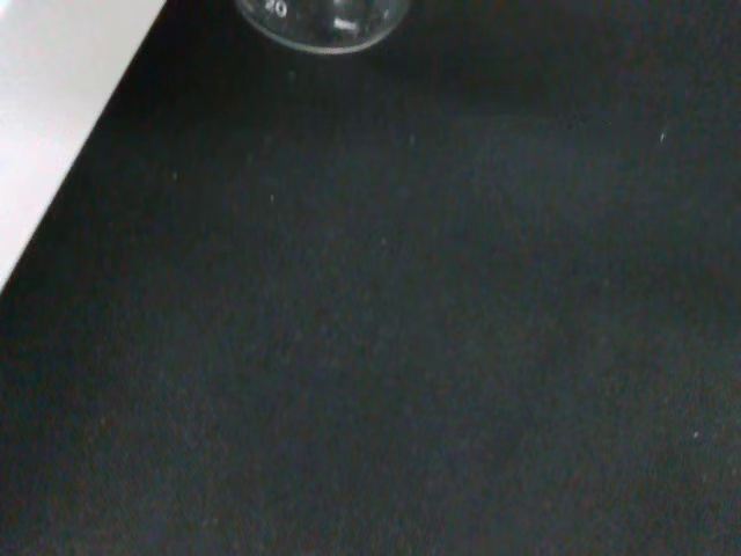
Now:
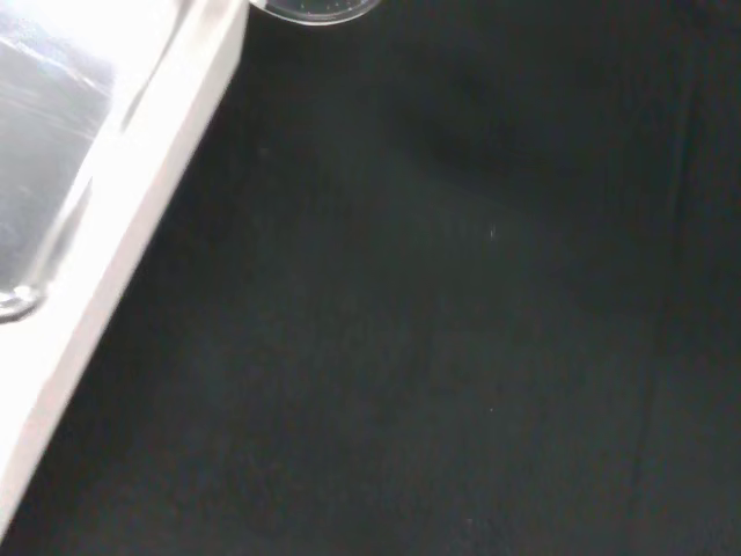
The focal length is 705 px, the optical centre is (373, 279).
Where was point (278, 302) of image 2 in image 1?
[303, 267]
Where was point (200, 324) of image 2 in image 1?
[169, 311]
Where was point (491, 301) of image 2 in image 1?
[671, 246]
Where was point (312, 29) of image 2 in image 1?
out of view
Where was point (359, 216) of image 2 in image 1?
[434, 118]
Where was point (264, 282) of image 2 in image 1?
[278, 233]
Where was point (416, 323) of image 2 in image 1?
[543, 290]
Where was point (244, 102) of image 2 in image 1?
out of view
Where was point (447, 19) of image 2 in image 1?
out of view
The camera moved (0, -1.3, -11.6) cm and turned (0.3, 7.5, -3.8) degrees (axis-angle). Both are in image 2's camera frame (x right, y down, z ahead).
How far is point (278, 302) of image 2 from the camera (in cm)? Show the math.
In image 1: (303, 267)
Lens distortion: small
Corrected for the turn = (303, 267) rotated by (-0.3, -7.5, 3.8) degrees = (209, 263)
Shift in x = 209 - 278 = -69 px
Pixels from centre = 209 - 373 = -164 px
Depth = (focal length × move right - pixels from centre × move ahead) / shift = (705 × 0 - (-164) × (-11.6)) / (-69) = (0 - 1902.4) / (-69) = -1902.4 / (-69) = 27.6 cm
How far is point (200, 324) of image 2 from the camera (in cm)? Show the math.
In image 1: (169, 311)
Lens distortion: small
Corrected for the turn = (169, 311) rotated by (-0.3, -7.5, 3.8) degrees = (63, 299)
Shift in x = 63 - 200 = -137 px
Pixels from centre = 63 - 373 = -310 px
Depth = (focal length × move right - pixels from centre × move ahead) / shift = (705 × 0 - (-310) × (-11.6)) / (-137) = (0 - 3596) / (-137) = -3596 / (-137) = 26.2 cm
